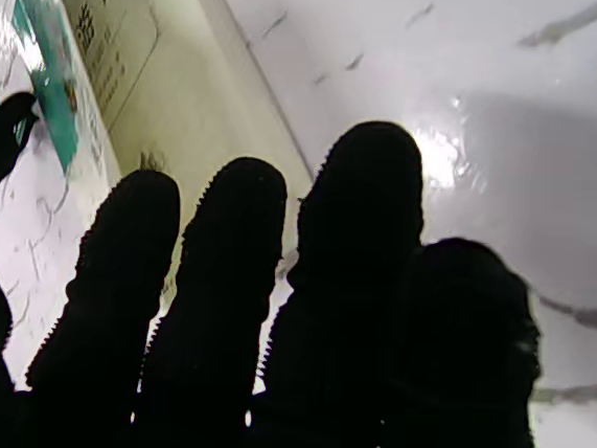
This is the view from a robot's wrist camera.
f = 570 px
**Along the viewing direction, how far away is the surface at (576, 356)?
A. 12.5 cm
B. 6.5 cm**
A. 12.5 cm

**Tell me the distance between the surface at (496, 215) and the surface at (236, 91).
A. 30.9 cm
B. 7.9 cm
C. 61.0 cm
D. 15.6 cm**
B. 7.9 cm

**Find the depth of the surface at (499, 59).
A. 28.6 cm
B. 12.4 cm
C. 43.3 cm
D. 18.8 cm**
B. 12.4 cm

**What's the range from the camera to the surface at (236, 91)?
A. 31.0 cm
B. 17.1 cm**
B. 17.1 cm

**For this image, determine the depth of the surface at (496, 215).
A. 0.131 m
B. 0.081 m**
A. 0.131 m

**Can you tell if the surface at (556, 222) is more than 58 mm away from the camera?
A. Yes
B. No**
A. Yes

